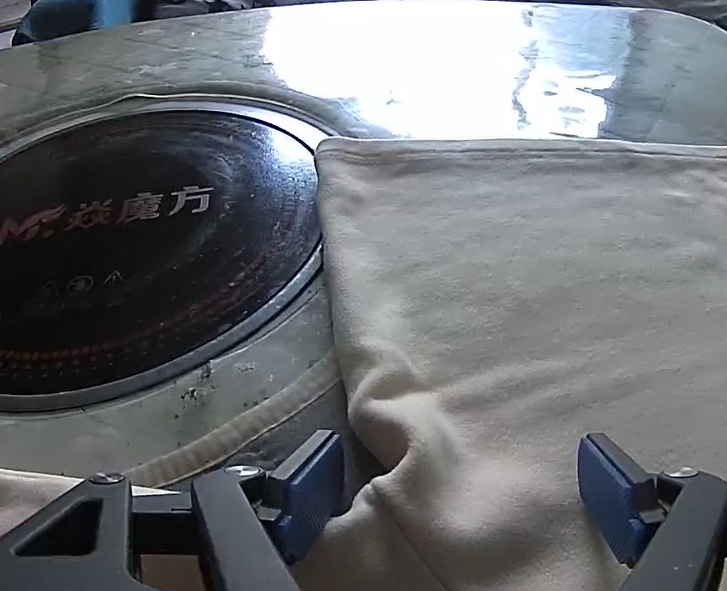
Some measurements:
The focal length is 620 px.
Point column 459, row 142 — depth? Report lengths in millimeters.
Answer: 300 millimeters.
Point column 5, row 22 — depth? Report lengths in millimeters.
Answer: 2886 millimeters.
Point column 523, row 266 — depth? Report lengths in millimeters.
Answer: 225 millimeters.
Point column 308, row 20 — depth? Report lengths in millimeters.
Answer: 484 millimeters.
